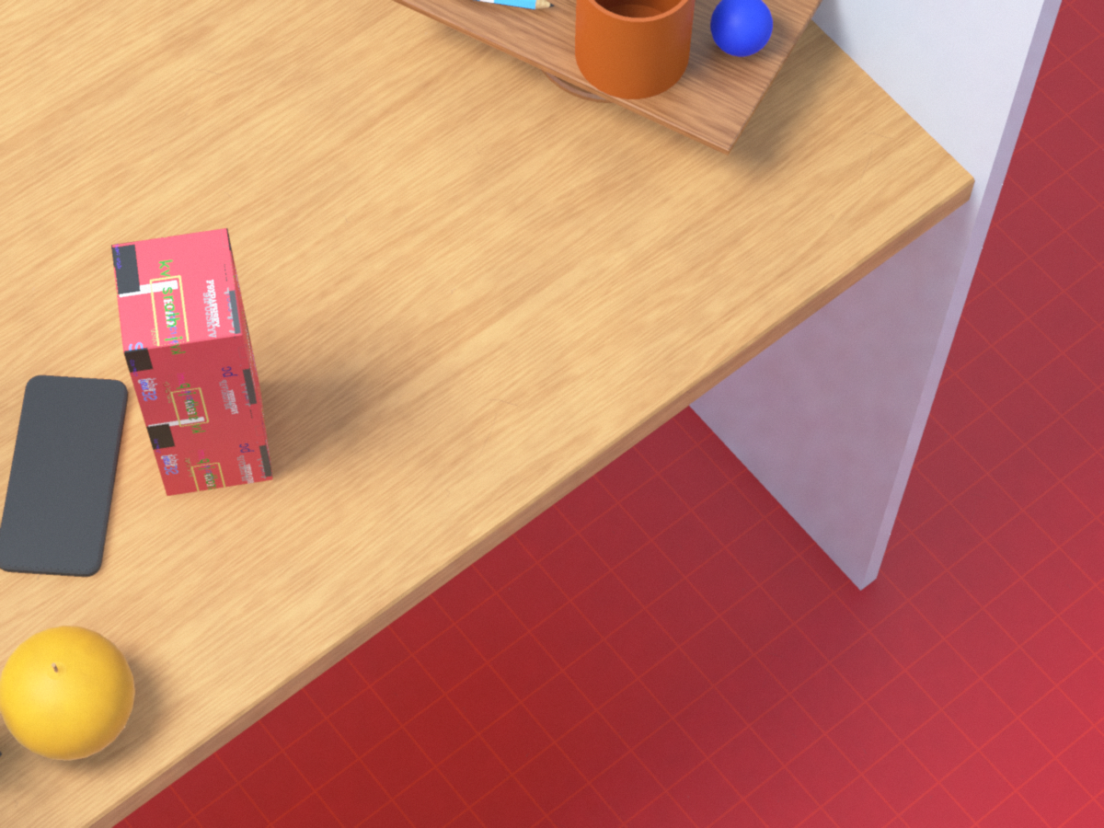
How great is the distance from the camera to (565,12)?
1.76 m

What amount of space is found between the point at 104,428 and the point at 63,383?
0.147 ft

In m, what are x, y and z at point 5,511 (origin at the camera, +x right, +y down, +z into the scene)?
(-0.356, 0.063, 1.648)

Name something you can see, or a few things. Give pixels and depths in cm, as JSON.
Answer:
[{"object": "ball", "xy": [741, 26], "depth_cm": 171.1}]

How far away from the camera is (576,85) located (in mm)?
1741

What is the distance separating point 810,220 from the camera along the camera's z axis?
1.76 meters

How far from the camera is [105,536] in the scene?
1.65 metres

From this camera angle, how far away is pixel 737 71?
1.74 meters

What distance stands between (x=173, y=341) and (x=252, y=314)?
0.795ft

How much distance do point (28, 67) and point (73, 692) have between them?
515mm

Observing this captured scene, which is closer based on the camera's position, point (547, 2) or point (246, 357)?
point (246, 357)

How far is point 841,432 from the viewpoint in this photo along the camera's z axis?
2.24m

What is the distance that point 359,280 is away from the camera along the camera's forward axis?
1.74 metres

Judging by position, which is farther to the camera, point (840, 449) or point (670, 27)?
point (840, 449)

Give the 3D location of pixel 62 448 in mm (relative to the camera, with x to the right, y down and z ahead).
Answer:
(-324, 23, 1668)

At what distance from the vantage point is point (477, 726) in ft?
7.77

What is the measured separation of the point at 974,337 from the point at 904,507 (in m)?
0.21
